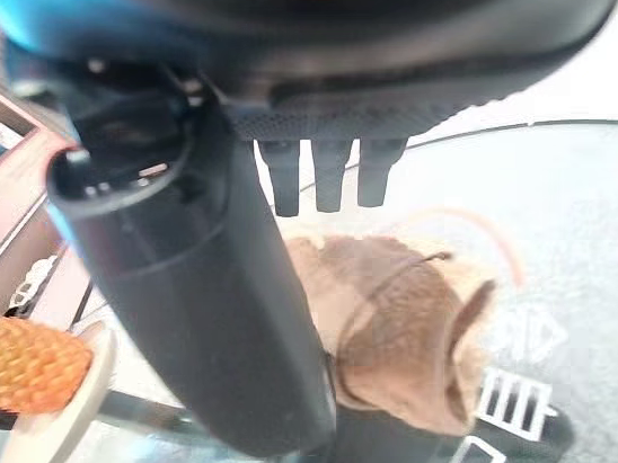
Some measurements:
How much more depth does pixel column 505, row 233 have than pixel column 378, row 127?
a) 6.7 cm
b) 4.2 cm
c) 2.6 cm
d) 10.9 cm
=> d
whats closer to the camera pixel column 256, row 303 or pixel column 115, row 30
a) pixel column 115, row 30
b) pixel column 256, row 303
=> a
How far does the camera sit from pixel column 229, row 365?
a) 1.9 cm
b) 3.7 cm
c) 7.2 cm
d) 14.1 cm
=> c
What depth does the camera see pixel column 266, row 272 at?
a) 14.5 cm
b) 6.8 cm
c) 30.9 cm
d) 3.2 cm
=> b
